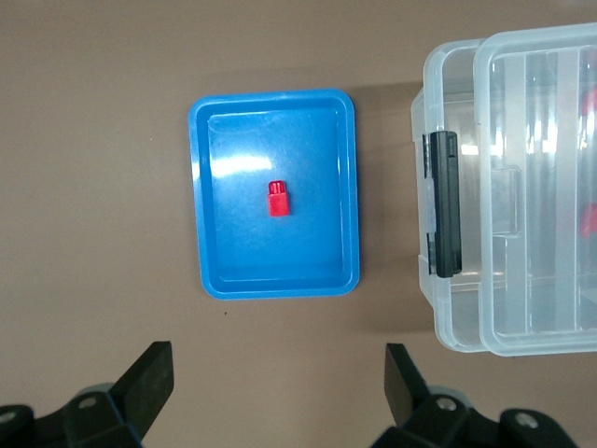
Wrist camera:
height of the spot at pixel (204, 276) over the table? Its height is 2.5 cm.
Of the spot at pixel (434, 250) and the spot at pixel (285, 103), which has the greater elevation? It's the spot at pixel (434, 250).
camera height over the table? The camera is at 61.5 cm.
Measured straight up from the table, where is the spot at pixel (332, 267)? Its height is 0.0 cm.
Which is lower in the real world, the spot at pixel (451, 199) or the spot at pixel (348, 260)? It's the spot at pixel (348, 260).
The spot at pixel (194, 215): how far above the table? Its height is 0.0 cm.
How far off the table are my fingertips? I'd estimate 46.0 cm.
